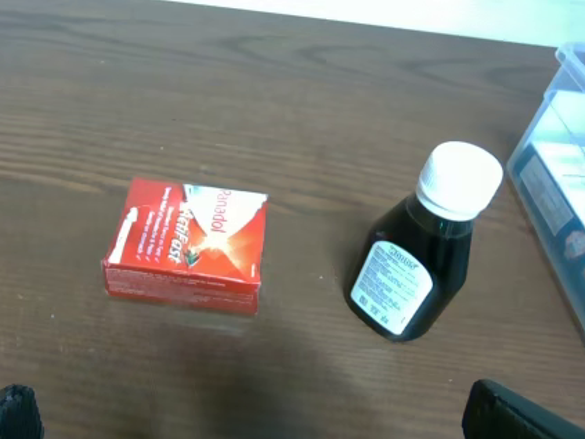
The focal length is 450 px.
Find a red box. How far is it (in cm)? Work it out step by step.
Pixel: (184, 258)
Endpoints: (117, 235), (260, 254)
Apparent size = sqrt((260 - 117)**2 + (254 - 235)**2) = 144 px
Actual size ~ 7.9 cm
Distance from the camera = focal length * actual size / apparent size = 450 * 7.9 / 144 = 24.7 cm
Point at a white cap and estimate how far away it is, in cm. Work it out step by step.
Pixel: (461, 177)
Endpoints: (441, 217), (475, 147)
Apparent size = sqrt((475 - 441)**2 + (217 - 147)**2) = 78 px
Actual size ~ 3.3 cm
Distance from the camera = focal length * actual size / apparent size = 450 * 3.3 / 78 = 19.0 cm
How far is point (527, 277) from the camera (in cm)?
29.7
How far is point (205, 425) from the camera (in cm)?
21.5
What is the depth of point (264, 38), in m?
0.50
